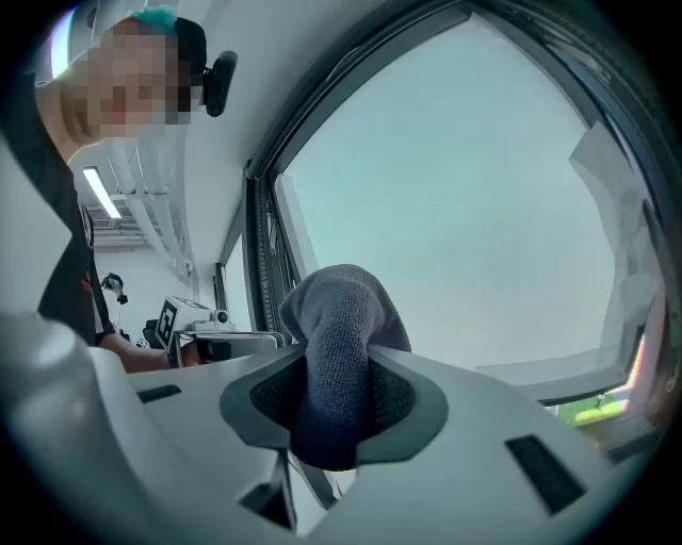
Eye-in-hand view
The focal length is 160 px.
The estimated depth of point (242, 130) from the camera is 388 mm.
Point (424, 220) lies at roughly 280 mm from the camera.
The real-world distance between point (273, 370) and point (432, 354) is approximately 361 mm.
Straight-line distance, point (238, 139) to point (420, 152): 583 mm.
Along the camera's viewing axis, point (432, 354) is 301 mm out.
